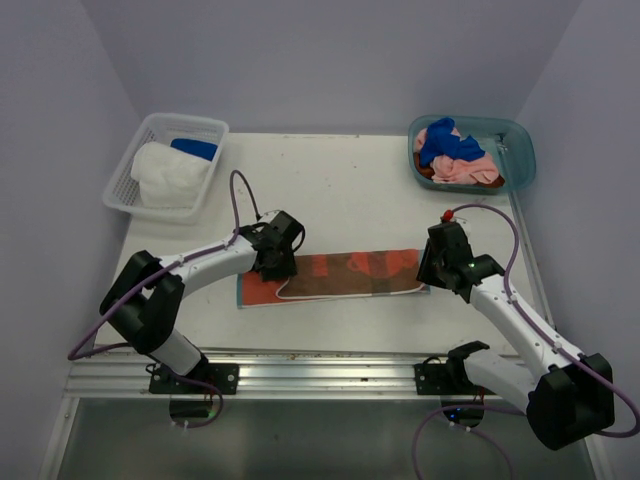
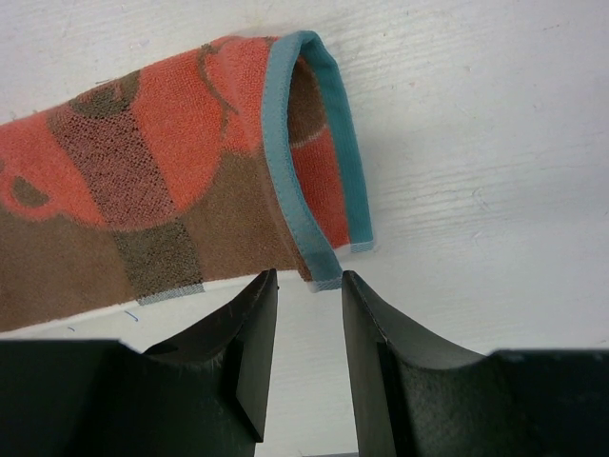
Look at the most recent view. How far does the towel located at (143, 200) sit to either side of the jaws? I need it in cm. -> For the towel located at (143, 200): 10 cm to the left.
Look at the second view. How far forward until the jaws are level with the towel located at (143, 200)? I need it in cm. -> 7 cm ahead.
